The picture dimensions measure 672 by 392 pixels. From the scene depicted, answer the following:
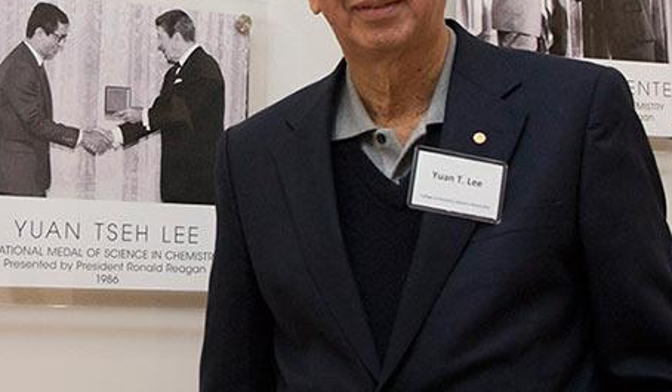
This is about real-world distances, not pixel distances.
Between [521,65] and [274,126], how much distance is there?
328 mm

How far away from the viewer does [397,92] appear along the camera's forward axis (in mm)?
1469

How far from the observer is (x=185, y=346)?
1795 millimetres

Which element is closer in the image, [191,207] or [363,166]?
[363,166]

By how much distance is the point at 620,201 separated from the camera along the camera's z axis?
4.24 feet

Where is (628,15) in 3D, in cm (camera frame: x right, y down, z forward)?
(49, -31, 199)

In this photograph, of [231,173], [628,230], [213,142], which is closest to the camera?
[628,230]

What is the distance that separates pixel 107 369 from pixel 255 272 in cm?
40

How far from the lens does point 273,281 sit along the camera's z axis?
4.65 feet

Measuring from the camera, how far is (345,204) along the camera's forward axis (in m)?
1.41

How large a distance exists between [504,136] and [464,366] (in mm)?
263

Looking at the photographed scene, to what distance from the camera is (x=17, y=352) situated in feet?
5.64

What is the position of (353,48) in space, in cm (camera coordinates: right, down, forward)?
(2, -18, 145)

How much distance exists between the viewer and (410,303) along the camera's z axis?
4.23 feet

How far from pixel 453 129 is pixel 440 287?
0.19 m

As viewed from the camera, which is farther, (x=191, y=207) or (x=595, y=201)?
(x=191, y=207)

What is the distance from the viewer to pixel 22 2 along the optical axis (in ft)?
5.73

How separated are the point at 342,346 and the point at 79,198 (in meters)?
0.60

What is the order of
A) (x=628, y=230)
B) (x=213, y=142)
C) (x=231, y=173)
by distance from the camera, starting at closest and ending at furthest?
1. (x=628, y=230)
2. (x=231, y=173)
3. (x=213, y=142)

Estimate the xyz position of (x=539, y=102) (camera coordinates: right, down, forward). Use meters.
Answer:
(0.23, -0.11, 1.35)

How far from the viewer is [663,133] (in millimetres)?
1983

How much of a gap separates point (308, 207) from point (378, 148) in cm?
12
